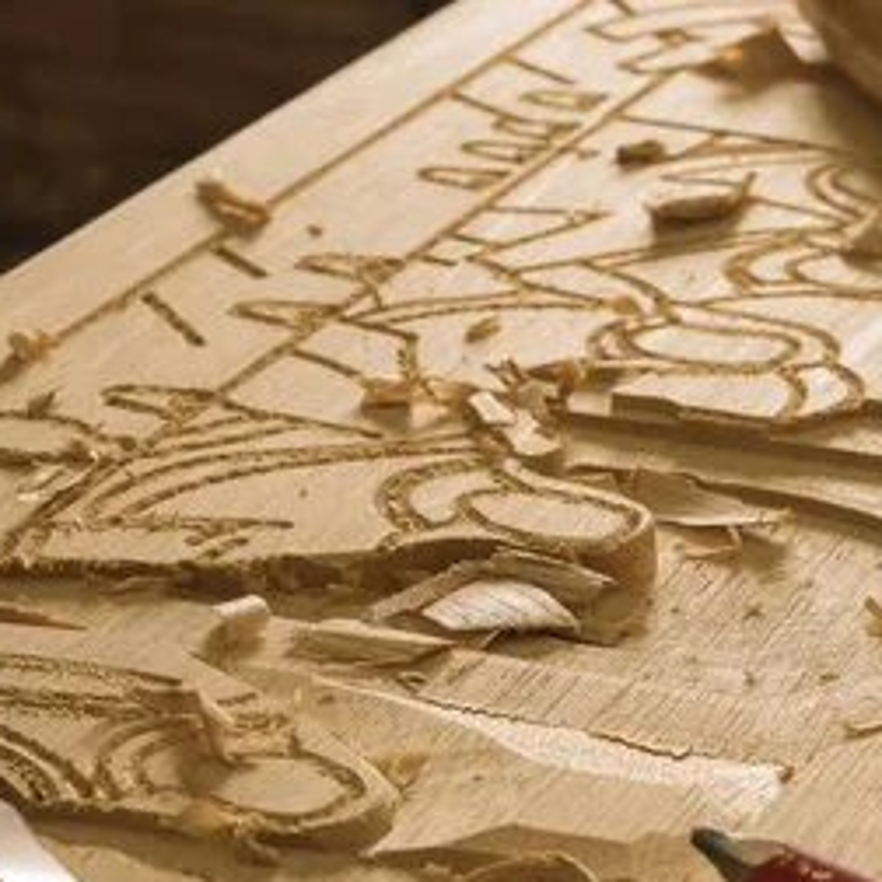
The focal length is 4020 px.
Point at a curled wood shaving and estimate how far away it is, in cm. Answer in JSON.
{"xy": [365, 642], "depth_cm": 59.2}
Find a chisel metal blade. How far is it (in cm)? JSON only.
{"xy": [5, 845], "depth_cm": 51.9}
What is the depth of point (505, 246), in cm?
71.2
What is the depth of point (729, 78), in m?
0.786
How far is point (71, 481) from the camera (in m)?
0.636
